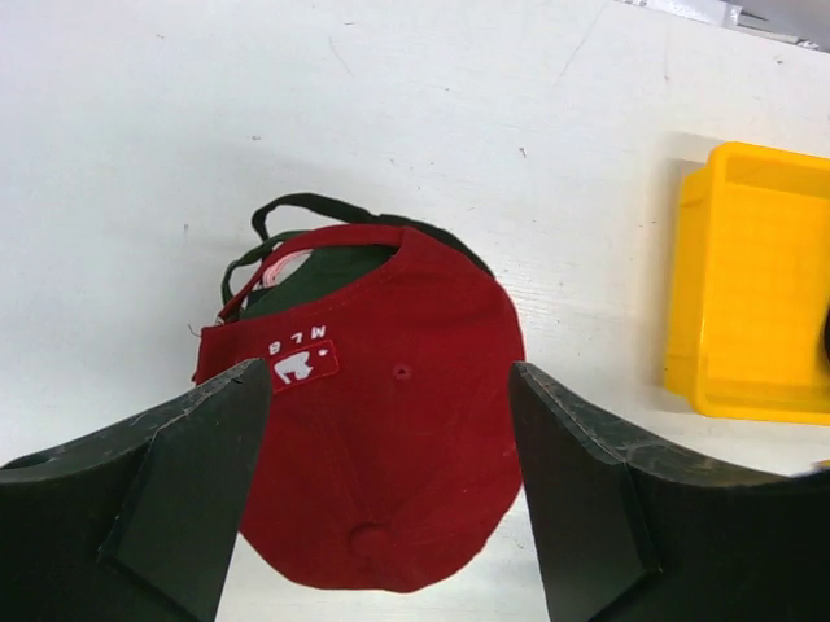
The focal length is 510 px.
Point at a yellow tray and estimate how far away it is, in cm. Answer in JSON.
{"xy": [750, 288], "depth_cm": 52.3}
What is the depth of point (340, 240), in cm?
25.7
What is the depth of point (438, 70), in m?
0.476
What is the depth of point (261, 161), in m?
0.450
